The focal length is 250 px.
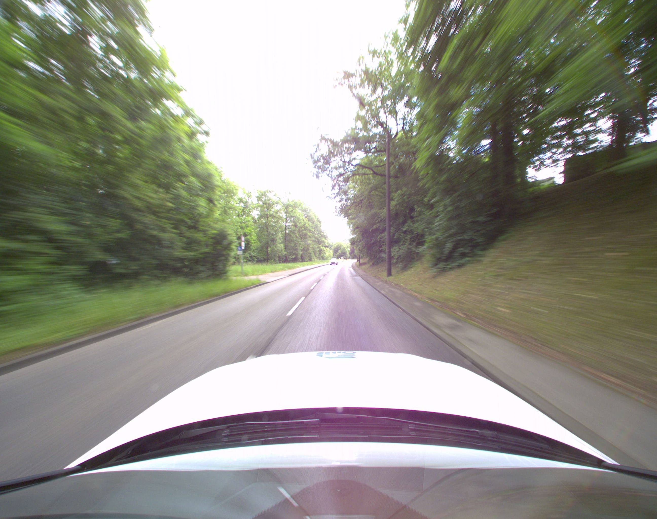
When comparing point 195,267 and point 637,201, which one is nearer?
point 637,201

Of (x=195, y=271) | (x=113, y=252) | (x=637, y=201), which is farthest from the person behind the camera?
(x=195, y=271)

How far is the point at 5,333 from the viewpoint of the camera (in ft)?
14.2

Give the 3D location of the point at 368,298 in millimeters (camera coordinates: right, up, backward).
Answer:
(1341, -1527, -9285)

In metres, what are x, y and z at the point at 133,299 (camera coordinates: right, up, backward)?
(-5.31, -1.10, -6.55)

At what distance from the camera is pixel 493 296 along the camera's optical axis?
631 centimetres

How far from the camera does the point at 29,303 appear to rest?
5.09 metres

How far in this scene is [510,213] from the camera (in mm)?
10200

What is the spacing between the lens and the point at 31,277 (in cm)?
563

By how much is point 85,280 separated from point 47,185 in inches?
122

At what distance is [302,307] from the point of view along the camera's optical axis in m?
7.91

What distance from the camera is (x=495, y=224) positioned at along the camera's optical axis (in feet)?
37.5

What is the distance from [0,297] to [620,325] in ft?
35.3

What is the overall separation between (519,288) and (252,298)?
28.7 ft

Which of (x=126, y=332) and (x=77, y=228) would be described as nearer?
(x=126, y=332)

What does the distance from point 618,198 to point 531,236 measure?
2.03 m

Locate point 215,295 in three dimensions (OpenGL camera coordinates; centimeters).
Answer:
(-468, -148, -974)

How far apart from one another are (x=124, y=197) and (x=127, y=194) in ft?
0.49

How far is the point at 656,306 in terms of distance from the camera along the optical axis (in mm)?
3364

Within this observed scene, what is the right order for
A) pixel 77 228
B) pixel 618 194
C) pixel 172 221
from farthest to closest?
pixel 172 221 → pixel 77 228 → pixel 618 194

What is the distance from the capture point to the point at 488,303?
6.01 metres

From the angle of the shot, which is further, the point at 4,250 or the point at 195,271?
the point at 195,271

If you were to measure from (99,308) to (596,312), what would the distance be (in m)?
9.46
